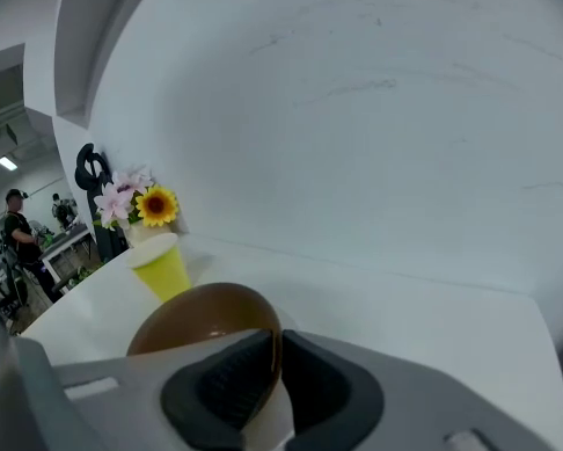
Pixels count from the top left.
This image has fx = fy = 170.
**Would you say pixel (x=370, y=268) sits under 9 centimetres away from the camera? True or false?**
false

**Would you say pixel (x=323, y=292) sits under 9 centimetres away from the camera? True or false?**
false

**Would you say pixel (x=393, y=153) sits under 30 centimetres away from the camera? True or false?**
true

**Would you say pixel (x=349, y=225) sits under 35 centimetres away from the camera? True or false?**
true

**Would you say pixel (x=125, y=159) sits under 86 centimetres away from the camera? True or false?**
true

